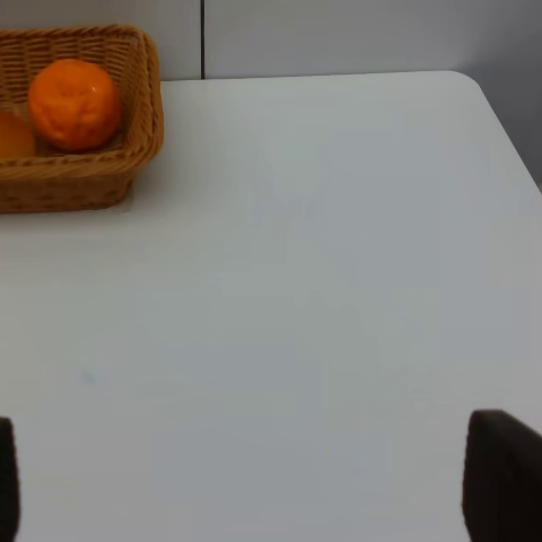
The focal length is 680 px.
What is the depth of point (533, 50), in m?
0.69
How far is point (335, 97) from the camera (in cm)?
66.0
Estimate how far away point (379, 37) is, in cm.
66.2
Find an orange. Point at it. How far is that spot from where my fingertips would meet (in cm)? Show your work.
Where the fingertips would meet: pixel (247, 450), depth ≈ 12.0 cm
Orange: pixel (76, 102), depth ≈ 53.2 cm
Forward = object depth − fingertip depth = 53.2 − 12.0 = 41.2 cm
Right of the fingertips ≈ -11.7 cm
Down from the fingertips ≈ -16.6 cm
Distance = √(forward² + right² + down²) = √(41.2² + (-11.7)² + (-16.6)²) = 45.9 cm
